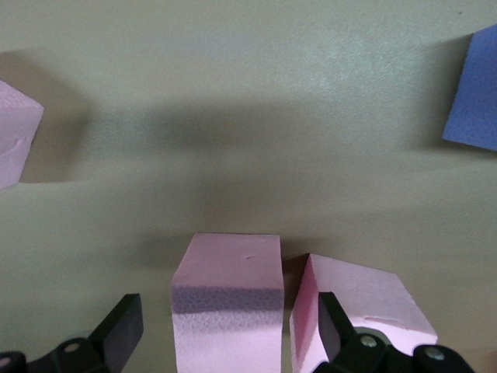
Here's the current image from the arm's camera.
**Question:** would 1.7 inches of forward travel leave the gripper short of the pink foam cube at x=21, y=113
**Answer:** No.

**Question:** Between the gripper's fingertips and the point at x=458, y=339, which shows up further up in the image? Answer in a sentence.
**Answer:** The gripper's fingertips are further up in the image.

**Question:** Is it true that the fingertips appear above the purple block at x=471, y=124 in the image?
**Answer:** No.

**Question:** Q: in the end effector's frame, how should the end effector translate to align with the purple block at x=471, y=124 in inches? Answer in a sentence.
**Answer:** The horizontal and vertical correction to target the purple block at x=471, y=124 is 4.9 inches right and 3.7 inches up.

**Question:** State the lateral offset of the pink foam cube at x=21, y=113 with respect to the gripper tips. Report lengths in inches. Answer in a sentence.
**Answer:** Lining my fingers up with the pink foam cube at x=21, y=113 takes a sideways move of 5.1 inches left.

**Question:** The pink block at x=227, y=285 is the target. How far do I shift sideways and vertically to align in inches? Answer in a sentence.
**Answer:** The sideways and vertical offset from the gripper's axis to the pink block at x=227, y=285 is 0.0 inches left and 0.4 inches up.

